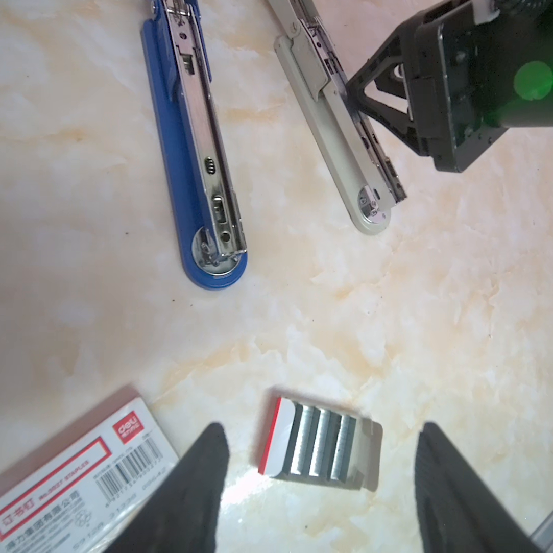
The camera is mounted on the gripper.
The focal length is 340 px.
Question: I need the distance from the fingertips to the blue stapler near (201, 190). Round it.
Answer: 5 in

